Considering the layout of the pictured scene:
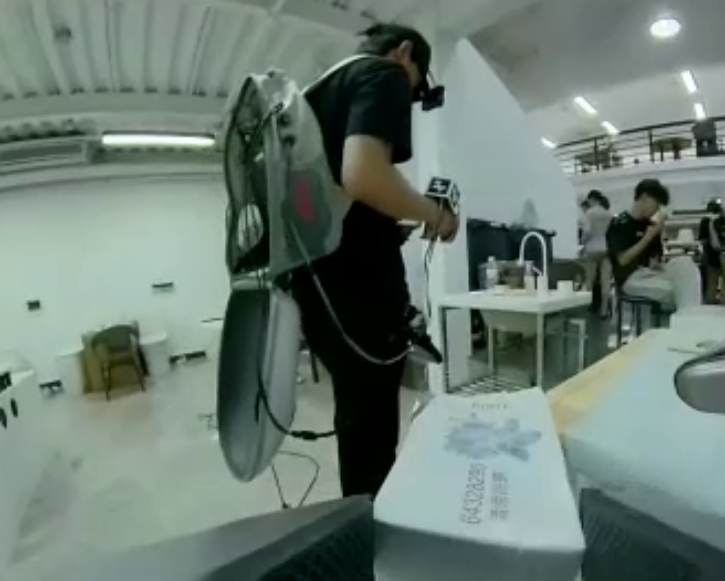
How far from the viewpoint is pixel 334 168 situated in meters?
0.71

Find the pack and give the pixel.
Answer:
[476, 498]

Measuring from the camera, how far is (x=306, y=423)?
2.18m

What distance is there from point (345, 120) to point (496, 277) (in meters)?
1.43

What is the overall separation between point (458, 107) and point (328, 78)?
5.833 feet

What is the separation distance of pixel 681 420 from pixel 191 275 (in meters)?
5.20

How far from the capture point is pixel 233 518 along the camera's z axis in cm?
125.4

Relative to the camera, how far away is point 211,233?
4.79 meters

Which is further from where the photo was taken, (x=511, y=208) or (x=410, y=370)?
(x=511, y=208)

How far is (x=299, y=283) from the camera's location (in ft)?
2.57

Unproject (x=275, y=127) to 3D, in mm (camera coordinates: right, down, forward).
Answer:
(-169, -297, 616)

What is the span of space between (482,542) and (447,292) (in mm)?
2093

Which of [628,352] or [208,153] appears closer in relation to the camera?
[628,352]

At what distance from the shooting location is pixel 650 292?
5.075 ft

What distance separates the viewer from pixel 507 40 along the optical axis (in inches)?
223.12

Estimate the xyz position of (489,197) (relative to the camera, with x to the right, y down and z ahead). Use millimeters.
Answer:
(1310, -1038, 3387)

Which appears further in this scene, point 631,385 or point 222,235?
point 222,235

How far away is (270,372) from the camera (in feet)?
2.03
